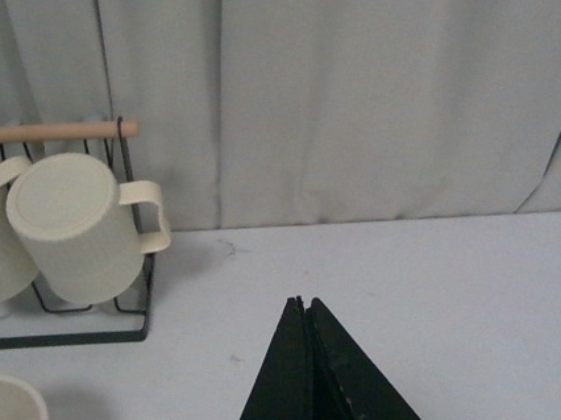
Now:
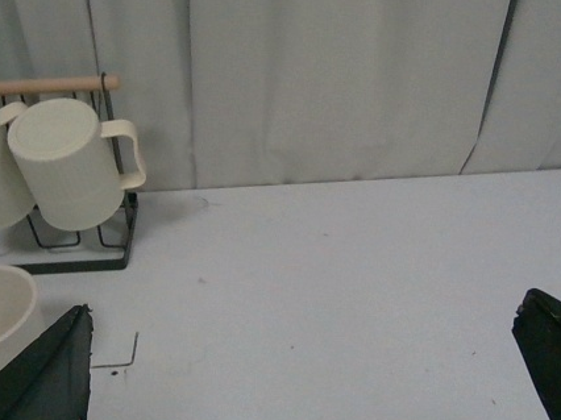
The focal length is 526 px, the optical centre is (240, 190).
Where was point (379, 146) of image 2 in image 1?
[430, 185]
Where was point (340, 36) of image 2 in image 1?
[397, 67]
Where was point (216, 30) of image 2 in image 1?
[253, 62]
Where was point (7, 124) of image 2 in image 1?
[6, 185]
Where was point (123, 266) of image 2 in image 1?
[142, 337]
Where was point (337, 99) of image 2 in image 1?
[388, 136]
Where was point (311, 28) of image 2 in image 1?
[364, 58]
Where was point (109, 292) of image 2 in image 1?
[128, 374]
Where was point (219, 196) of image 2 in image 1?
[247, 239]
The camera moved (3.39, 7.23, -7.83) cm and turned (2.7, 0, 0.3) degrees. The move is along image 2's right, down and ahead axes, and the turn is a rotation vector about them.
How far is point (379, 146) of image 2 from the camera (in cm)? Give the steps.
Same point in image 1: (430, 185)
Lens distortion: small
With the camera's turn undone = (430, 185) rotated by (-2.7, 0, -0.3) degrees = (430, 209)
Disparity in y = 209 − 146 = 63 px
Pixels from centre = 209 − 190 = 19 px
Depth = (focal length × move down − pixels from centre × move ahead) / disparity = (526 × 7.23 − 19 × (-7.83)) / 63 = (3802.98 − (-148.77)) / 63 = 3951.75 / 63 = 62.7 cm
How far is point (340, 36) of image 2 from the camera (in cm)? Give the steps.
Same point in image 1: (397, 67)
Lens distortion: small
With the camera's turn undone = (397, 67) rotated by (-2.7, 0, -0.3) degrees = (395, 92)
Disparity in y = 92 − 36 = 56 px
Pixels from centre = 92 − 190 = -98 px
Depth = (focal length × move down − pixels from centre × move ahead) / disparity = (526 × 7.23 − (-98) × (-7.83)) / 56 = (3802.98 − 767.34) / 56 = 3035.64 / 56 = 54.2 cm
